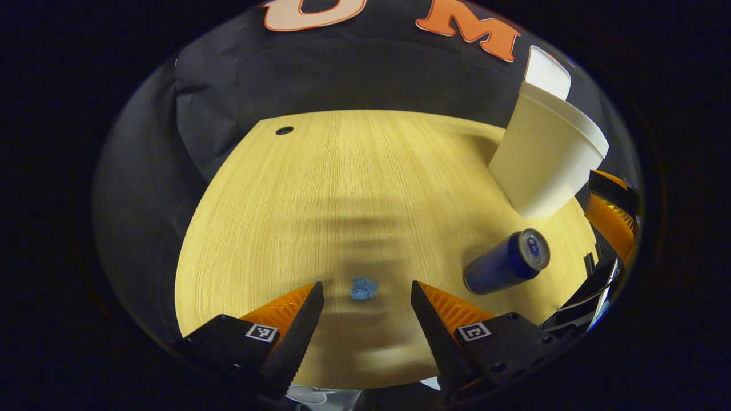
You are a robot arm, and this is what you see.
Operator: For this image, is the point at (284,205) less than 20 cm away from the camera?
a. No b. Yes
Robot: a
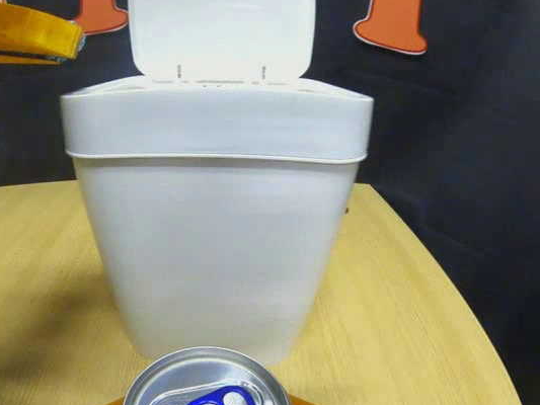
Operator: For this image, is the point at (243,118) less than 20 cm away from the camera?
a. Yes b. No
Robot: a
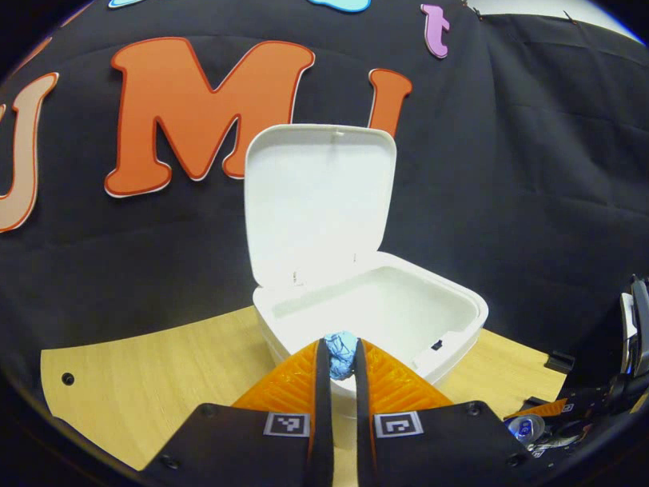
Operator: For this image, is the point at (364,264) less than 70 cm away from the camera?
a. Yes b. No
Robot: a
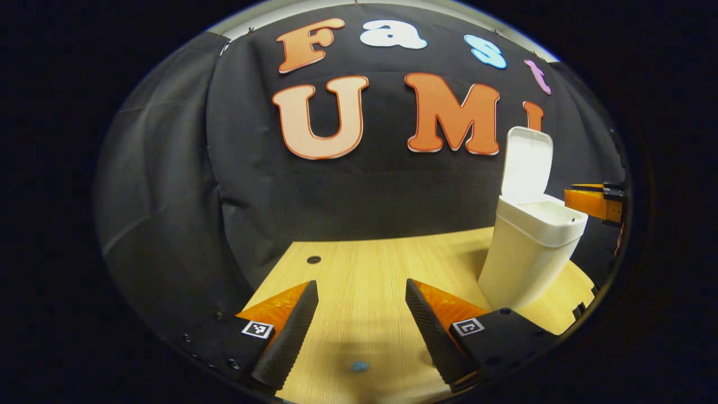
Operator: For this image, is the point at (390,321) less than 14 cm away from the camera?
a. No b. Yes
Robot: a
